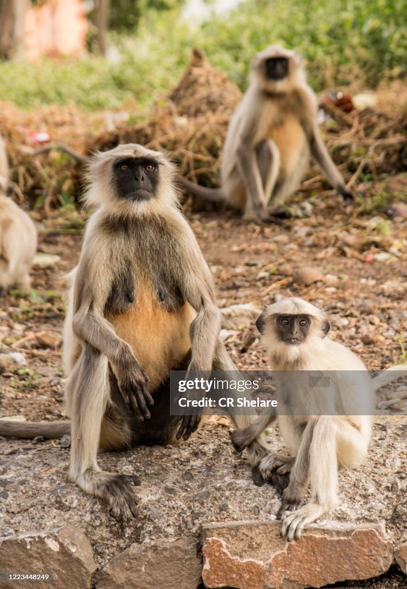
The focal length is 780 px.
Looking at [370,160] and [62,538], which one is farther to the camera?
[370,160]

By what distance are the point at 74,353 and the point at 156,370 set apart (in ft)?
1.26

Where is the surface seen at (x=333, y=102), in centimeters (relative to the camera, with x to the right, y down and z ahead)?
(147, -218, 883)

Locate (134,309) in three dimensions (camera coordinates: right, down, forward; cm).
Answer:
(-31, 7, 350)

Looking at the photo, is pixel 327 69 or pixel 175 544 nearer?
pixel 175 544

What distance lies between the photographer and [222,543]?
3.22 m

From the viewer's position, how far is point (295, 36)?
1215 cm

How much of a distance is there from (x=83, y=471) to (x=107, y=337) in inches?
22.9

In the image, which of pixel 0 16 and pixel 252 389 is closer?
pixel 252 389

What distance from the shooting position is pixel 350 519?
3.22 meters

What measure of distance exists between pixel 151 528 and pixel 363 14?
33.1 ft

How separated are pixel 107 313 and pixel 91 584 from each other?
3.80ft

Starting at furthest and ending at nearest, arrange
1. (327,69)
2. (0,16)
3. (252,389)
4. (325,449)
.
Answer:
(0,16) > (327,69) > (252,389) > (325,449)

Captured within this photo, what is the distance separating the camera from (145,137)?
848 centimetres

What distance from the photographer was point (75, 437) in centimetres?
328

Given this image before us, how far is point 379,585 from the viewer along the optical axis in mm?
3275

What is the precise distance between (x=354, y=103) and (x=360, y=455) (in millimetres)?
6780

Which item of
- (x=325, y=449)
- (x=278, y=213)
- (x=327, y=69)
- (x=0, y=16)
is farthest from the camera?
(x=0, y=16)

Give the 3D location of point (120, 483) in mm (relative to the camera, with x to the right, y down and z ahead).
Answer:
(-349, 795, 3275)

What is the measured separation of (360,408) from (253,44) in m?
10.7

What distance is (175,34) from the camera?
14.7 metres

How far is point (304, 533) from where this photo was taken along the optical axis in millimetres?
3150

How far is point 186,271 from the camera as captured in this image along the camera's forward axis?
355 centimetres
